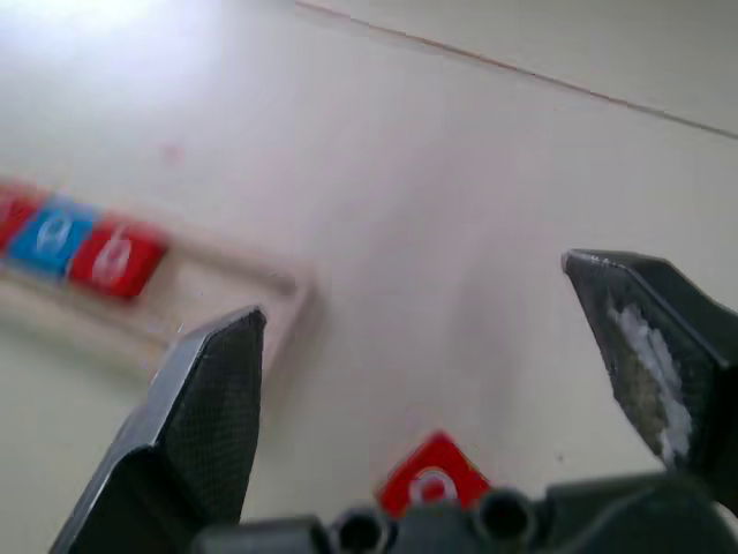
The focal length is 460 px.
Along the viewing direction, how far away is the red letter block at (432, 484)? Around 13.3 centimetres.
Along the viewing direction, how far away is the spot at pixel (366, 357)? Around 15.4 centimetres.
Along the viewing direction, how far away is the spot at pixel (28, 227)? Around 17.1 centimetres.
